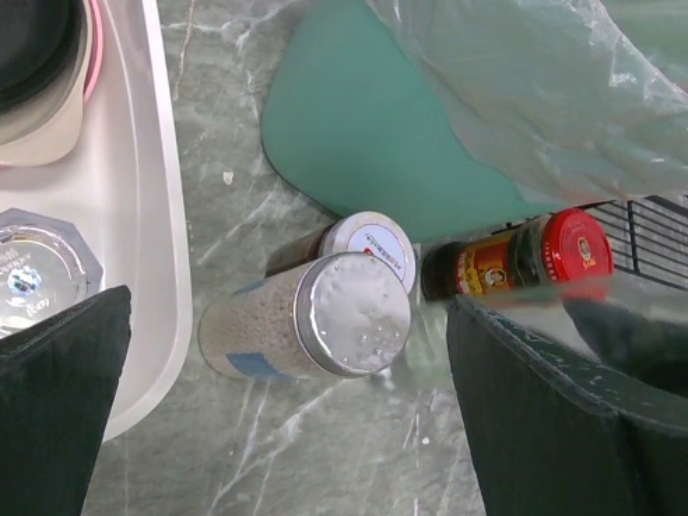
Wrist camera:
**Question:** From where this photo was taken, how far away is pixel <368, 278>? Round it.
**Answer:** roughly 26 centimetres

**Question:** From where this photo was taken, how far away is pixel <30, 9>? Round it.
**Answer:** roughly 30 centimetres

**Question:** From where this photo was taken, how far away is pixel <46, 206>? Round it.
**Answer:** roughly 32 centimetres

